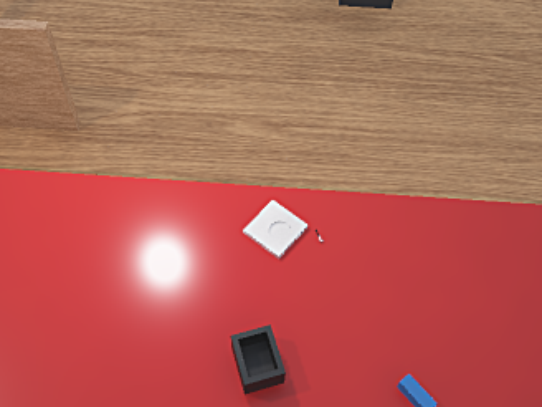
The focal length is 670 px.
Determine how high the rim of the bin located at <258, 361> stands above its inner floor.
Approximately 39 mm
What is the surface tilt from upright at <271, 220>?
Approximately 84°
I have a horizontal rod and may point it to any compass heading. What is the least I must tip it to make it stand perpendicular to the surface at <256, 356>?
Approximately 90°
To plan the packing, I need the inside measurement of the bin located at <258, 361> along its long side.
Approximately 60 mm
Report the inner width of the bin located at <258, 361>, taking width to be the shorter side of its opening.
Approximately 46 mm
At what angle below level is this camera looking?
Approximately 58°
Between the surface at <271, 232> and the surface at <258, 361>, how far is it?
Approximately 231 mm
